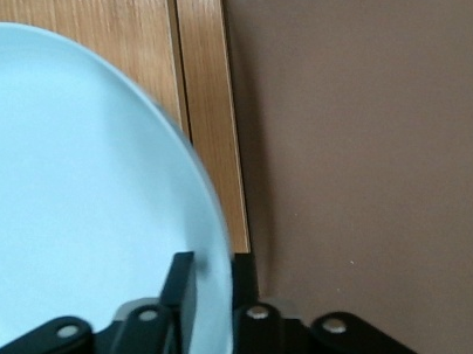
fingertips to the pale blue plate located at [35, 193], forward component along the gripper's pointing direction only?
2.7 centimetres.

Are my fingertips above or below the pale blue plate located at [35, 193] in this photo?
Below.

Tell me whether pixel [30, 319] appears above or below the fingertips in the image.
Below.

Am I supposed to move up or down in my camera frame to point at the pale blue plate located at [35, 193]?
Up.

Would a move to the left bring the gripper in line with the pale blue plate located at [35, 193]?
Yes.

